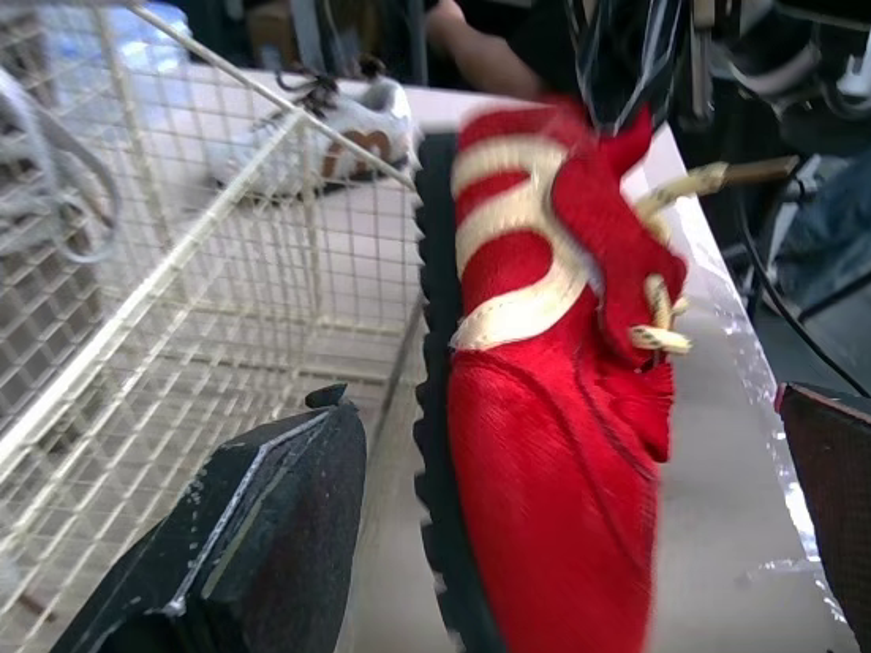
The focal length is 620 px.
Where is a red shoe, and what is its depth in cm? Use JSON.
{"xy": [539, 483], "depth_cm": 11.5}
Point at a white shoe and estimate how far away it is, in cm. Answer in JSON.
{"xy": [373, 119], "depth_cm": 47.2}
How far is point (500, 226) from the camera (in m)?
0.15
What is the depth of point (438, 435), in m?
0.13
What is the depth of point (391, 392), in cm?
33.0
